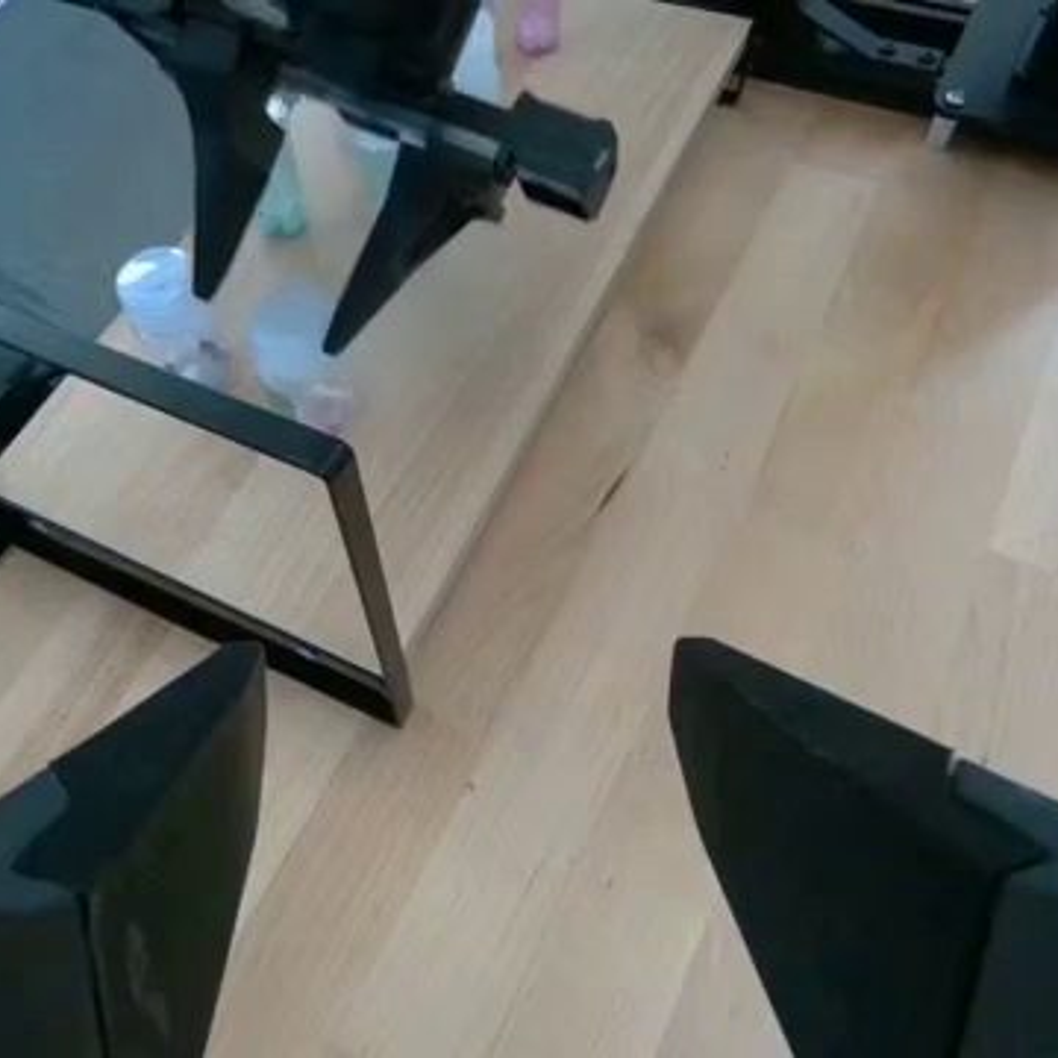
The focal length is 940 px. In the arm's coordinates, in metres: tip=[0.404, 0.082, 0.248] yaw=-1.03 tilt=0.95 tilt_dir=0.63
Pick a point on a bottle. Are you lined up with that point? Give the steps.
Bottle: pixel (174, 324)
Spot straight below the gripper: (521, 983)
Error right in the image ≈ -0.120 m
Error up in the image ≈ 0.221 m
Image right, in the arm's axes = (cos(yaw), sin(yaw)) = (cos(-1.03), sin(-1.03)) = (0.515, -0.857)
Image up, in the arm's axes = (-sin(yaw), cos(yaw)) = (0.857, 0.515)
Move = error right * image right + error up * image up = -0.120 * (0.515, -0.857) + 0.221 * (0.857, 0.515) = (0.128, 0.217) m
Goal = tip + move = (0.404, 0.082) + (0.128, 0.217) = (0.532, 0.299) m
Distance to move = sqrt(0.128^2 + 0.217^2) = 0.252 m
Lined up (within 0.02 m)? 0.252 >= 0.02, so no
